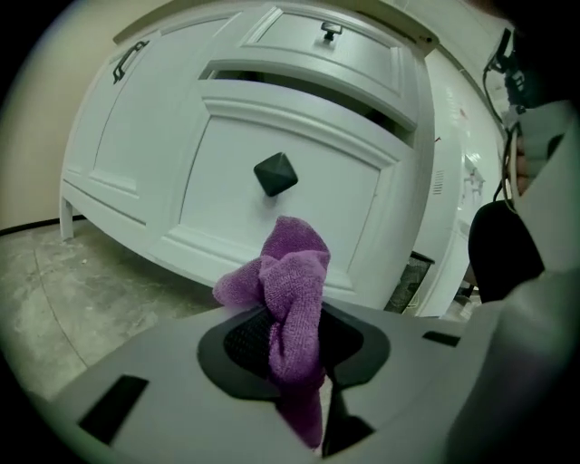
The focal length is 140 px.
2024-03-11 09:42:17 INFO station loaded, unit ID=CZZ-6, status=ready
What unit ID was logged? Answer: The logged unit ID is CZZ-6.
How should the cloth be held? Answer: Pinch it firmly between the jaws.
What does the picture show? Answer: A gripper holds a purple cloth in front of a white cabinet with dark handles and knobs, in a fisheye view.
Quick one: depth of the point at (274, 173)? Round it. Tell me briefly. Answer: Somewhere near 0.11 metres.
